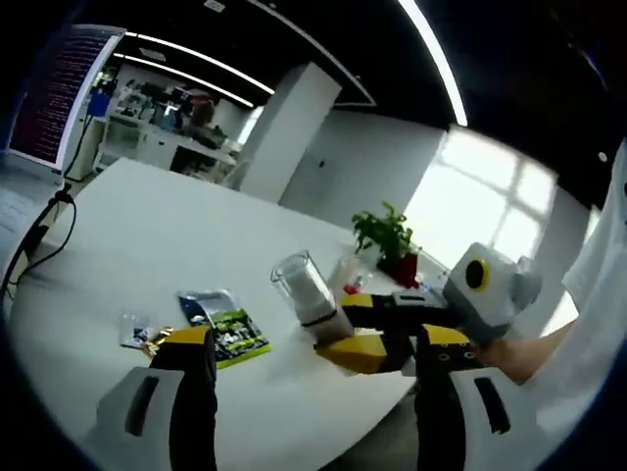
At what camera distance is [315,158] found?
3.777 meters

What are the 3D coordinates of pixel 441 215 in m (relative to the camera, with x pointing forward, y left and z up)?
(2.268, -1.549, 0.236)

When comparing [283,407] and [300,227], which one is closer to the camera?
[283,407]

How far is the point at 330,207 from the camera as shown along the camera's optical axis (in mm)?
3370

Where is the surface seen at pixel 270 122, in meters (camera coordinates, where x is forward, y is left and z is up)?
(2.572, 0.657, 1.573)

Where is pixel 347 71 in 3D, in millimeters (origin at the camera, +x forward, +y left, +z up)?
(2318, -432, 2367)

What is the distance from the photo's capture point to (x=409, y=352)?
0.399 feet

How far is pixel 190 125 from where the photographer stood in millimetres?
2634

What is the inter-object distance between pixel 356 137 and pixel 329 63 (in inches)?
54.65

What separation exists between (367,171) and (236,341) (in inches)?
122.16

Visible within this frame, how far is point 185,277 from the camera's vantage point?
1.143 ft

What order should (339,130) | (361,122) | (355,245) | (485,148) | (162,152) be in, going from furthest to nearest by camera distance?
(339,130) > (361,122) > (485,148) > (162,152) > (355,245)

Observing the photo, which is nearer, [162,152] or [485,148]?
[162,152]

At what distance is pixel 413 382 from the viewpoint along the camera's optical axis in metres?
0.365

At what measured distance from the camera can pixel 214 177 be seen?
278.5cm

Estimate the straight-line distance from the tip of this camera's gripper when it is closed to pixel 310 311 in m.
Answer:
0.008

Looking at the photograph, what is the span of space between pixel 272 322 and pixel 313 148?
397.6 centimetres

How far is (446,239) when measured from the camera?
2.184 metres

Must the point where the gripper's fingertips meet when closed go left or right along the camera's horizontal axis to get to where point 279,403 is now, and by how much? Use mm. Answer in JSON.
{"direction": "left", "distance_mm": 51}

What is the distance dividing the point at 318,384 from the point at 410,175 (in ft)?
9.277

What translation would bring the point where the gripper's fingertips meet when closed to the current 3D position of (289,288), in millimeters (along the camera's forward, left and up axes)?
(4, 15, 16)

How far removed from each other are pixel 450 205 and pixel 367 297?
2.623 m

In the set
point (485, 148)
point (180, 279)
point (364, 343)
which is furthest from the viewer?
point (485, 148)

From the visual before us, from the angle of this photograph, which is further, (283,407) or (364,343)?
(283,407)

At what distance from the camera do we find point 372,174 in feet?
9.729

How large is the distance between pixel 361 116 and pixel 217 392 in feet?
13.097

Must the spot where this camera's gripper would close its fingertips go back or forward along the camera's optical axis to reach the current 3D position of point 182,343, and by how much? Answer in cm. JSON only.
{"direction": "back", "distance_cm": 5.2}
